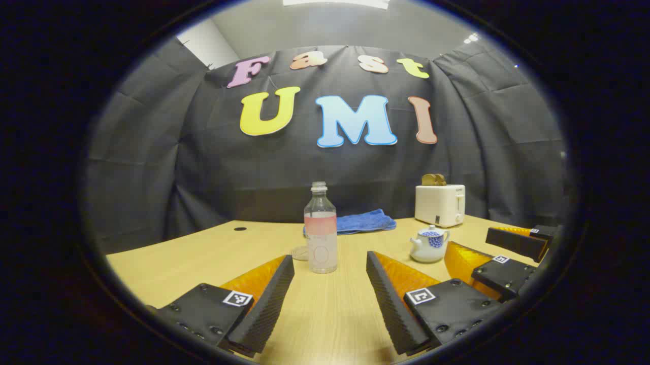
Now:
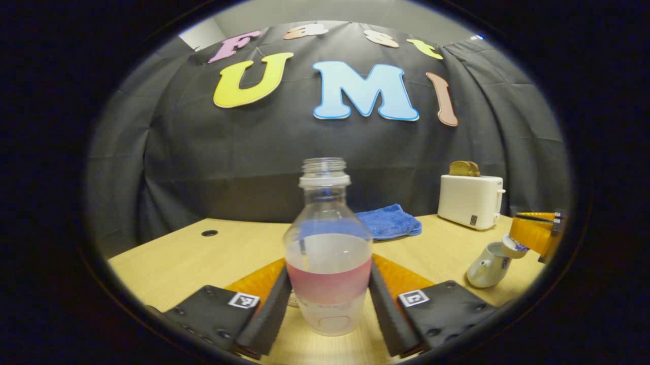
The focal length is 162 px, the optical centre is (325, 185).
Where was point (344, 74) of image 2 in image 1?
[339, 109]
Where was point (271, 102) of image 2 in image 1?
[286, 131]
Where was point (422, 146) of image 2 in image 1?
[401, 164]
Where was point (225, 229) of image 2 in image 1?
[249, 227]
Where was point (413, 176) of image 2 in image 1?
[393, 187]
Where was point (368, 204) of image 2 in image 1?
[358, 209]
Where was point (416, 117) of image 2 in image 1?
[395, 141]
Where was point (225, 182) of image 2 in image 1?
[252, 192]
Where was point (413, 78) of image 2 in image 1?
[395, 105]
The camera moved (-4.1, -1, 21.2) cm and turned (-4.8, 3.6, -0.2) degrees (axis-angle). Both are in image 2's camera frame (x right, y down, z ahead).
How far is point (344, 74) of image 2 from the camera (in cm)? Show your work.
Match in image 1: (339, 109)
Lens distortion: too large to triangulate
Depth ≈ 48.4 cm
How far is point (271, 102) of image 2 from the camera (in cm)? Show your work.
Match in image 1: (286, 131)
Lens distortion: too large to triangulate
Depth ≈ 49.2 cm
